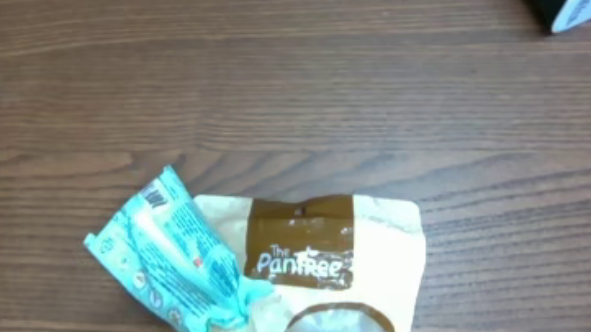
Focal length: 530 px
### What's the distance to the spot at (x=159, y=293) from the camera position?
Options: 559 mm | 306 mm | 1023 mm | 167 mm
306 mm

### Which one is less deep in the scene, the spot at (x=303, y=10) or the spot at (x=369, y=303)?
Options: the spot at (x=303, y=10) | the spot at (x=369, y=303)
the spot at (x=369, y=303)

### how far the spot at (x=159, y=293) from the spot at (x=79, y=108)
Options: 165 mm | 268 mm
165 mm

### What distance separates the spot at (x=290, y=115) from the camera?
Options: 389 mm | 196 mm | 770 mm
389 mm

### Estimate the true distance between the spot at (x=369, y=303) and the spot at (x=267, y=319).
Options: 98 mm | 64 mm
64 mm

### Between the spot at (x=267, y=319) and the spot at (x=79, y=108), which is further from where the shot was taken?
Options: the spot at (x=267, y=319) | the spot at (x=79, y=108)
the spot at (x=79, y=108)

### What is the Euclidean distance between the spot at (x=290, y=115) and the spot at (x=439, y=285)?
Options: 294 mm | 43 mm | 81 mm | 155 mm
155 mm

